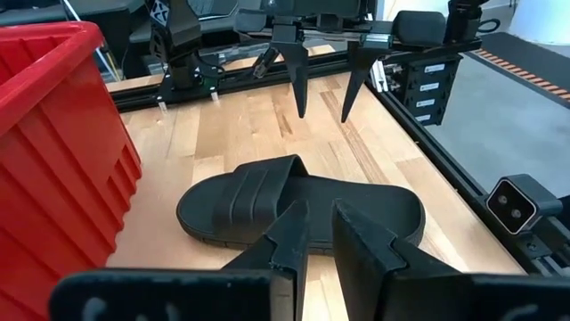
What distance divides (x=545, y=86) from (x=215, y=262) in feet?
8.915

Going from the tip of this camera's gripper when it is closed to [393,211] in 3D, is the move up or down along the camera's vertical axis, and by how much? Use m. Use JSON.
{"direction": "down", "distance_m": 0.031}

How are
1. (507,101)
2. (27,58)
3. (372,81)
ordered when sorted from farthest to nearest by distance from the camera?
1. (507,101)
2. (372,81)
3. (27,58)

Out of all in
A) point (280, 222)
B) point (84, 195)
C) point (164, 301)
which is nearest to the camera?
point (164, 301)

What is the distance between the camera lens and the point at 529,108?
1.911 metres

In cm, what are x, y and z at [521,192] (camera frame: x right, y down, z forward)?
(22.2, 2.7, 27.0)

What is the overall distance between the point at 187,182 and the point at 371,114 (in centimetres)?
32.3

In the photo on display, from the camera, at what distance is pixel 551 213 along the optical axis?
257mm

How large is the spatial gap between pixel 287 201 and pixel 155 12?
0.414 metres

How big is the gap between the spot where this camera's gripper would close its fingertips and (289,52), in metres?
0.204

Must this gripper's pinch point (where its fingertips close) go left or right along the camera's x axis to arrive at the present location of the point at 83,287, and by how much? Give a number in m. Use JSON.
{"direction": "left", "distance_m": 0.035}

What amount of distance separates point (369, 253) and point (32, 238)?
0.877 feet

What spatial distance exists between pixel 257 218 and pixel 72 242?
6.78 inches

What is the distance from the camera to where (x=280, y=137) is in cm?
47.4

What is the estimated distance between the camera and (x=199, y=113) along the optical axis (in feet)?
1.850

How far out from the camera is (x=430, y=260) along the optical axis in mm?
60

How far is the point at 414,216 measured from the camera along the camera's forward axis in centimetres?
28.5

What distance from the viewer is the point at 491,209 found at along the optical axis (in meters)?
0.305

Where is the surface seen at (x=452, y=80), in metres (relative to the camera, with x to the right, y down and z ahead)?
(0.404, -0.202, 0.700)

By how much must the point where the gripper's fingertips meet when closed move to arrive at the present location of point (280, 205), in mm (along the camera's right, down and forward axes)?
(-18, 27, 207)

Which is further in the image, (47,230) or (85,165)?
(85,165)

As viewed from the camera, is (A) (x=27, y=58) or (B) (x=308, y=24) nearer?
(B) (x=308, y=24)

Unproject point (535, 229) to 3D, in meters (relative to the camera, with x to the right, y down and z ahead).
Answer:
(0.231, 0.062, 0.266)

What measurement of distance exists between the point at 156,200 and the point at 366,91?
0.424m

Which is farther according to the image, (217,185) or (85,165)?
(217,185)

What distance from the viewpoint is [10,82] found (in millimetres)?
214

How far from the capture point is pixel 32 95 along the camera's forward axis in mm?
218
